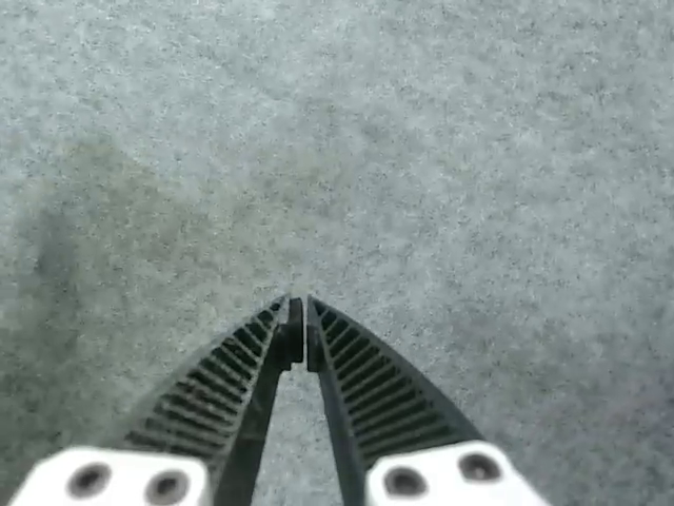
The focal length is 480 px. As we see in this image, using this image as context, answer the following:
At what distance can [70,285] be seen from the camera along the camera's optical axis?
20.9 cm

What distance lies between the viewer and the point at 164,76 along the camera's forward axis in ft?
0.759

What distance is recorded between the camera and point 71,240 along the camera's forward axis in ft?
0.701

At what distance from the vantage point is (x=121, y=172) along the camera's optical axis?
220 millimetres

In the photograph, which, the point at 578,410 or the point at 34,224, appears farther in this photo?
the point at 34,224

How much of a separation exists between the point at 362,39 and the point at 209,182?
0.334 ft

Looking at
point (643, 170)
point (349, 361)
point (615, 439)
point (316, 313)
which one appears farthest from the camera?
point (643, 170)

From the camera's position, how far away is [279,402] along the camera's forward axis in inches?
7.66

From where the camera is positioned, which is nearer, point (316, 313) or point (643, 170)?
point (316, 313)

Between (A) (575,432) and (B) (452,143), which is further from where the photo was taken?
(B) (452,143)

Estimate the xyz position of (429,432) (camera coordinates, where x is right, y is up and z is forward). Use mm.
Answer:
(18, -33, 86)

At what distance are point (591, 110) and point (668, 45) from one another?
0.178 ft

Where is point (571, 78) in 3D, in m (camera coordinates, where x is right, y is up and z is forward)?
(0.112, 0.079, 0.225)

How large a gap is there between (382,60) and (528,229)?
4.09 inches

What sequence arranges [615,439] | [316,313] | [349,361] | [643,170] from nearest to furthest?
[349,361] < [316,313] < [615,439] < [643,170]

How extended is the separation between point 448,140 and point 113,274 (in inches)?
6.32

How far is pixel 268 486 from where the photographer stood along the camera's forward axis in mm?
188

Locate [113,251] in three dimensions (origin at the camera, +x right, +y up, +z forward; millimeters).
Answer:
(-96, -2, 212)

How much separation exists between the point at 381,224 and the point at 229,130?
0.275 feet

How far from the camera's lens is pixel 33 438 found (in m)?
0.194

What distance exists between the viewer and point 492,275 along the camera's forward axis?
0.203 m

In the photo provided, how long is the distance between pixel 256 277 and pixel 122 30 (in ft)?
0.472

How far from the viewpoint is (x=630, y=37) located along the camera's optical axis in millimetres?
229
